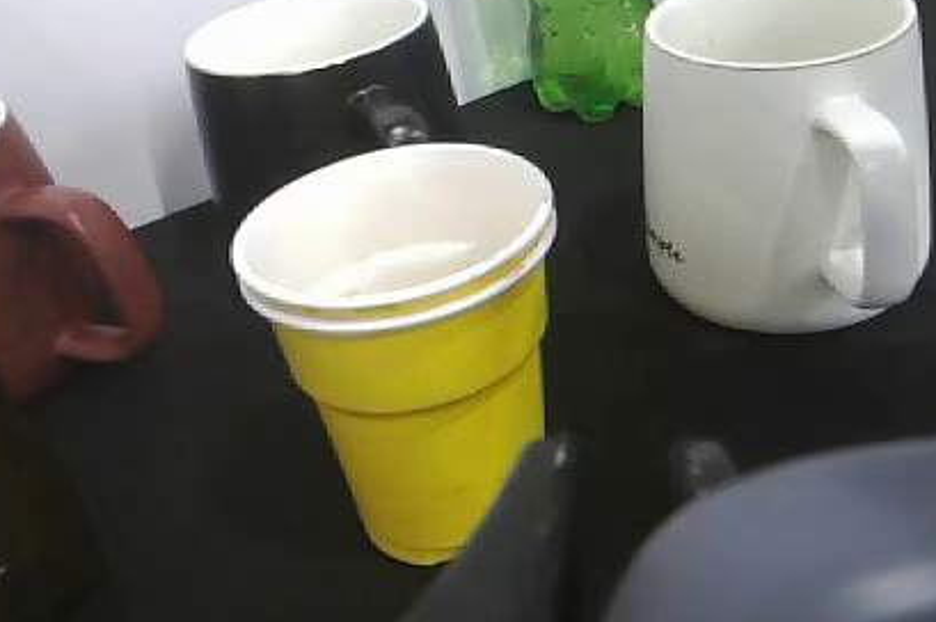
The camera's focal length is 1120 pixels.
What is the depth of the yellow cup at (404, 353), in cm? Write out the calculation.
Physical size ≈ 5.8 cm
Endpoints: (313, 401), (546, 279)
Apparent size = √((546 − 313)² + (401 − 279)²) = 263 px
Depth = focal length × physical size / apparent size = 1120 × 5.8 / 263 = 24.7 cm
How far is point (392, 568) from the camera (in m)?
0.271
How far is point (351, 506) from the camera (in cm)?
29.2
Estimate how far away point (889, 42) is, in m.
0.311
